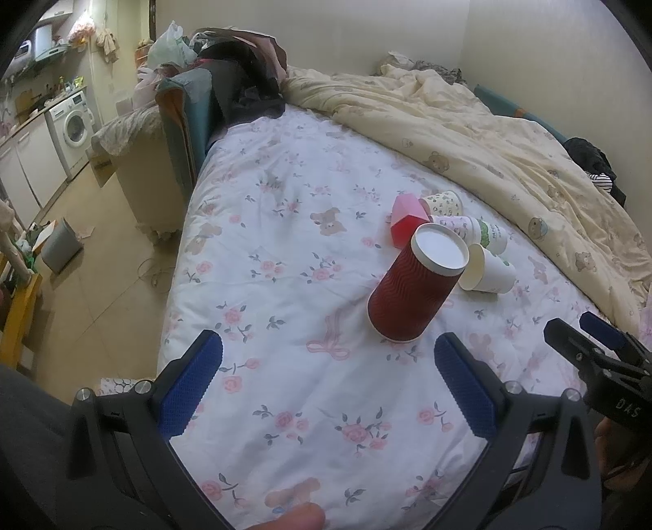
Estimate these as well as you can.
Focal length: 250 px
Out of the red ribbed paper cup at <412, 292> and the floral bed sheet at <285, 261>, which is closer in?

red ribbed paper cup

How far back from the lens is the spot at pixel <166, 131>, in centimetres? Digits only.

40.4

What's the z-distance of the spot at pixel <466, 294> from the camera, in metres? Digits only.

0.336

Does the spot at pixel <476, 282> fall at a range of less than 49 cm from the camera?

Yep

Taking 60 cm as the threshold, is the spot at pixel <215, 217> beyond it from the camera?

Nope

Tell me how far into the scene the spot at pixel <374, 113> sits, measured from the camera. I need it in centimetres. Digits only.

62.5

